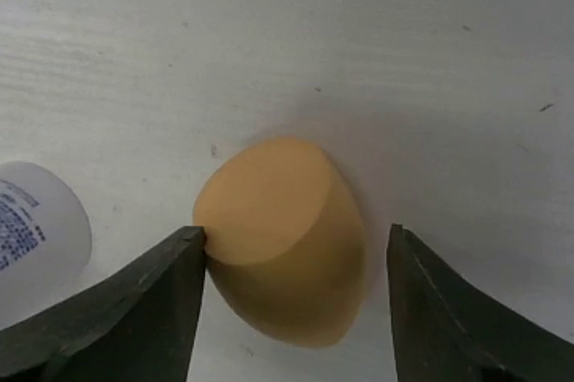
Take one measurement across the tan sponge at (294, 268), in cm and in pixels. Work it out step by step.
True size ≈ 5.4 cm
Edge pixels: (254, 144), (320, 347)
Apparent size = √((320 − 254)² + (347 − 144)²) = 213 px
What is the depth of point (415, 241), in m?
0.13
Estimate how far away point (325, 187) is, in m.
0.15
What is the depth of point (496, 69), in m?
0.15
